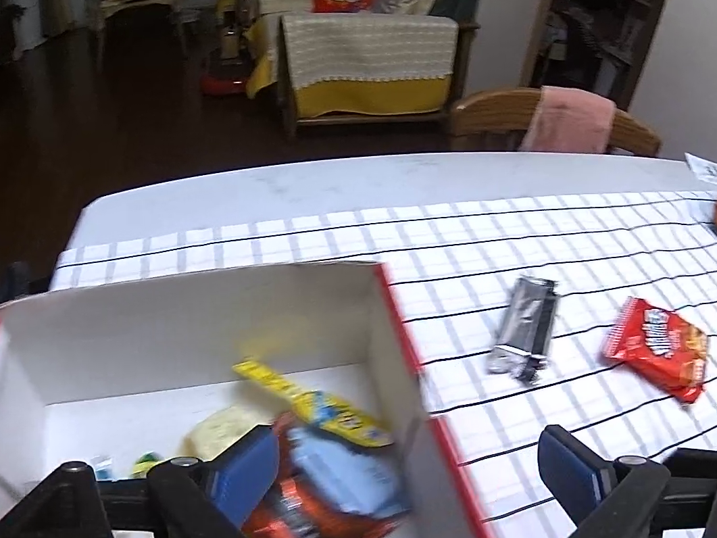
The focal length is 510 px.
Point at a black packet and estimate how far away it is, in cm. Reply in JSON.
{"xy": [526, 329], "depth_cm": 42.9}
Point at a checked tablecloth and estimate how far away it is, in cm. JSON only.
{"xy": [584, 228], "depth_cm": 59.1}
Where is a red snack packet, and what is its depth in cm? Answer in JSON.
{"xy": [658, 349], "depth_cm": 42.3}
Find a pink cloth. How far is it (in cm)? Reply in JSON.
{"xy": [557, 119], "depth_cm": 85.4}
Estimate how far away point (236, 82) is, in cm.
221.5
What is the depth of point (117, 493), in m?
0.088
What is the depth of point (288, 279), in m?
0.318
